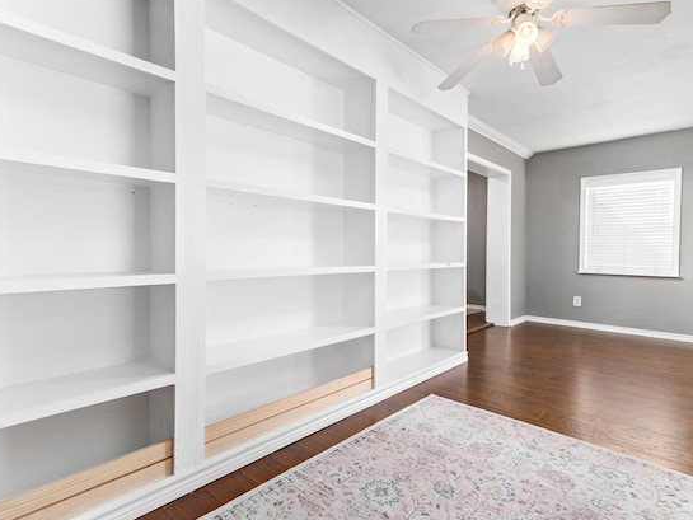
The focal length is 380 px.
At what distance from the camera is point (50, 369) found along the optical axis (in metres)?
1.53

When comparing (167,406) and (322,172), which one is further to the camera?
(322,172)

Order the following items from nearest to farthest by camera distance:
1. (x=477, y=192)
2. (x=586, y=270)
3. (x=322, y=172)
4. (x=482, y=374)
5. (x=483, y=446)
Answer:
1. (x=483, y=446)
2. (x=322, y=172)
3. (x=482, y=374)
4. (x=586, y=270)
5. (x=477, y=192)

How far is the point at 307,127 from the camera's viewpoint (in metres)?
2.11

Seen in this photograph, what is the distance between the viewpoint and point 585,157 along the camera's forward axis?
482 cm

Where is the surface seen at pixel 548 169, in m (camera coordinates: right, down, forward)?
(2.85, -1.27, 5.17)

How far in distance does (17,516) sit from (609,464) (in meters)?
2.40

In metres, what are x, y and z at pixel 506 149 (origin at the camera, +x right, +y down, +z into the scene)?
(2.11, -1.45, 4.86)

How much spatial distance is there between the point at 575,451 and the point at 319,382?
1.50m

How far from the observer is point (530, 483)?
5.37ft

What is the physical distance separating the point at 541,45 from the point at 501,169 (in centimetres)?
296

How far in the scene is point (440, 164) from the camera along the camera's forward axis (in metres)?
3.34

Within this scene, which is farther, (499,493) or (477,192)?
(477,192)

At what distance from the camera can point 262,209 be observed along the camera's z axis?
2177 millimetres

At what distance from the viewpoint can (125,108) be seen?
169 cm

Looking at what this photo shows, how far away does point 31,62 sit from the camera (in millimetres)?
1473

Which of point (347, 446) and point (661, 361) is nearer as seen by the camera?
point (347, 446)

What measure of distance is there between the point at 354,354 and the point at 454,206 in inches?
65.3

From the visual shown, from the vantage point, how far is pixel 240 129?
207cm

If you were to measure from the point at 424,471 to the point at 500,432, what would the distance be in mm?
608

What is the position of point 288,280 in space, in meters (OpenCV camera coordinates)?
(-0.35, 0.12, 2.32)

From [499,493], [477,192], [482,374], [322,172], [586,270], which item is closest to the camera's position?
[499,493]

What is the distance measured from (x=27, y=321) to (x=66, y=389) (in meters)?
0.31
